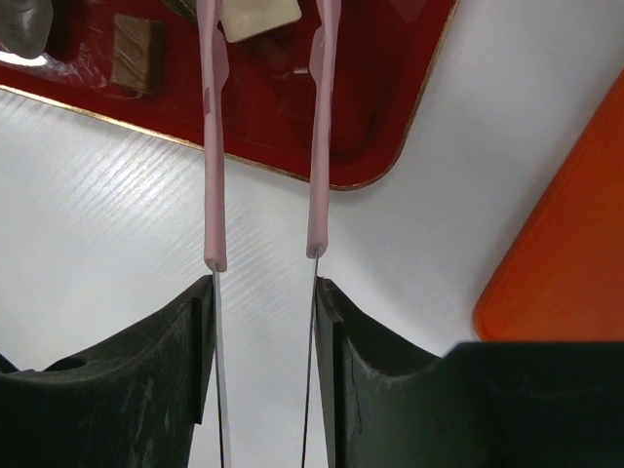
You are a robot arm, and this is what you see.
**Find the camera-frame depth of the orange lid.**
about 0.25 m

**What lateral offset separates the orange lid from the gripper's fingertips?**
right 0.19 m

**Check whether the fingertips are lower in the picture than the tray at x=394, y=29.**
yes

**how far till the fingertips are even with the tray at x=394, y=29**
about 0.13 m

